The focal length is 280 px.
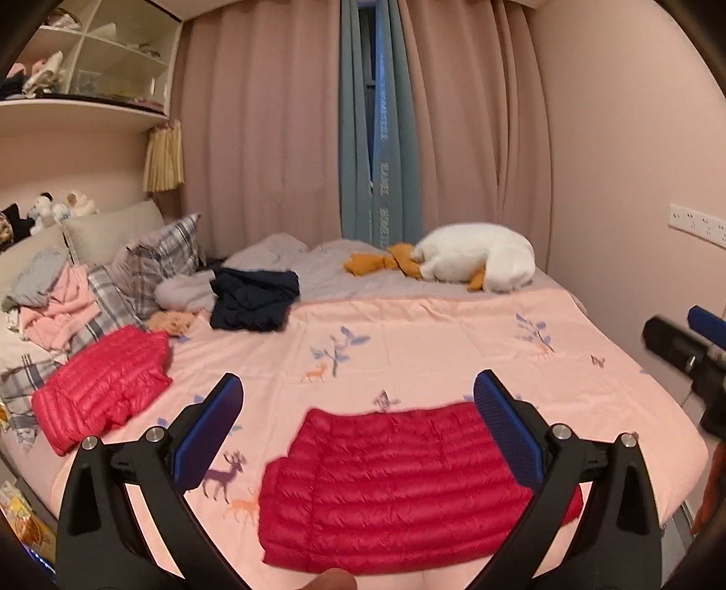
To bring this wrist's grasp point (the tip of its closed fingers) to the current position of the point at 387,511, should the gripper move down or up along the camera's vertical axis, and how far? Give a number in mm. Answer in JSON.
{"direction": "down", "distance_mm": 217}

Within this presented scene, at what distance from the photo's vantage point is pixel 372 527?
0.237 m

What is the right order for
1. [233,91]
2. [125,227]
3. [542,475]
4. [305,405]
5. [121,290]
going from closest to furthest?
[542,475] → [305,405] → [121,290] → [125,227] → [233,91]

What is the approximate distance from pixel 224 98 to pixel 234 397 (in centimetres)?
181.3

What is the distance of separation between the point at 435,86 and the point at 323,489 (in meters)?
1.710

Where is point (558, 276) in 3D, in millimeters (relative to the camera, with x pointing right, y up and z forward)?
(1222, 116, 1401)

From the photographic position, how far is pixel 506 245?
90.5 cm

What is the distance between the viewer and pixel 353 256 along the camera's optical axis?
118.3cm

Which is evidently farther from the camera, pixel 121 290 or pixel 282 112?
pixel 282 112

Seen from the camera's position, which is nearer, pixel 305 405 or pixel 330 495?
pixel 330 495

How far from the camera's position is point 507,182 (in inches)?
53.03

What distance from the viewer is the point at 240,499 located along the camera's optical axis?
1.029 ft

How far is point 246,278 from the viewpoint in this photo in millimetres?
857

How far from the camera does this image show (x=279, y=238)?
151.7 cm

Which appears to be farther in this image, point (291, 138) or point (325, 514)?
point (291, 138)

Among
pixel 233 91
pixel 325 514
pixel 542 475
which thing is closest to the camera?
pixel 542 475

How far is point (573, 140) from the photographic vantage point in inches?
40.11

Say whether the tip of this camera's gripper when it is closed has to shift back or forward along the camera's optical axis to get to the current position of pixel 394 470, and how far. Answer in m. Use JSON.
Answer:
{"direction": "forward", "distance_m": 0.170}

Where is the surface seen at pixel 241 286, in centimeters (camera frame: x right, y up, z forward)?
(-38.5, 2.8, 84.7)

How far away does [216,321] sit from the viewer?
2.714 ft

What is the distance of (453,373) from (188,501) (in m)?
0.609

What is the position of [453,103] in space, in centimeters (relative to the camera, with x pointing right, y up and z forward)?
(51.5, 105.4, 120.9)

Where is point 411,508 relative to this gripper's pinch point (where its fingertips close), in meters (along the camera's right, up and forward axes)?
(0.060, -0.215, 0.121)

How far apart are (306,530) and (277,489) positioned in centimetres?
7.2

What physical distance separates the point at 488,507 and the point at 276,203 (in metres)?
1.613

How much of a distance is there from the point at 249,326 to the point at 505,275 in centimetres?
86.8

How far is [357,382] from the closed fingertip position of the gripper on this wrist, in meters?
0.505
